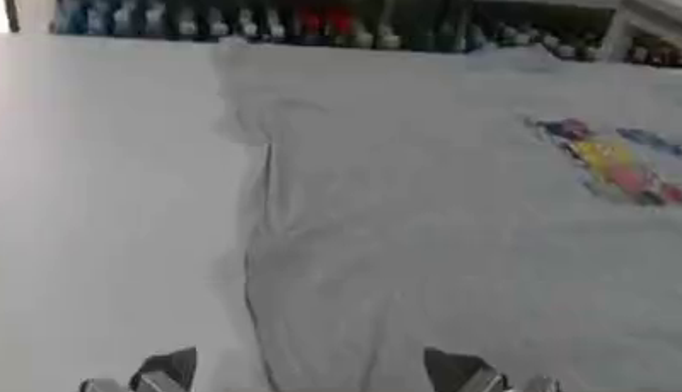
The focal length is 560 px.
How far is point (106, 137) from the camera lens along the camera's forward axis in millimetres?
391

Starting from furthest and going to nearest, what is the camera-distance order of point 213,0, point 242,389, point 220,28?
point 213,0, point 220,28, point 242,389

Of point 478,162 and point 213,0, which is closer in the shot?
point 478,162

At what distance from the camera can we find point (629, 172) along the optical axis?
18.48 inches

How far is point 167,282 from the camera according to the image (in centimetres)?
27.8

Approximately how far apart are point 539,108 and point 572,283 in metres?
0.270

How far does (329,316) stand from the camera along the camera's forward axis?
0.276 m

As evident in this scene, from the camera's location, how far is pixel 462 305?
300mm

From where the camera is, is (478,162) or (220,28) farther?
(220,28)

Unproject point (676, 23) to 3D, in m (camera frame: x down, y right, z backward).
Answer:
(-0.331, 0.639, -1.171)

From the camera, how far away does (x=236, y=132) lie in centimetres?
42.5

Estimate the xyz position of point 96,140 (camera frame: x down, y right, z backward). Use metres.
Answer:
(-0.039, -0.174, -0.385)

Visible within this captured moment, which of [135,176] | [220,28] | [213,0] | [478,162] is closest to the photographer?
[135,176]

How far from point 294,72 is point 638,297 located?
34.9 centimetres

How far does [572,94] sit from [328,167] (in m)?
0.329

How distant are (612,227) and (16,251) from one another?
36.7 centimetres

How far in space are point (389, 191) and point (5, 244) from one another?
9.32 inches

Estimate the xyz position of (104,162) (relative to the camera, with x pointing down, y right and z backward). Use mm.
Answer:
(-22, -158, -362)

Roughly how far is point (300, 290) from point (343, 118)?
0.218m

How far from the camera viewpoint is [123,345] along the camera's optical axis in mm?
239

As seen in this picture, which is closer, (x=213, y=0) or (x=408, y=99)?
(x=408, y=99)

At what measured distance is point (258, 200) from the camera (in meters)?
0.354

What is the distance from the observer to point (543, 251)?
356 millimetres
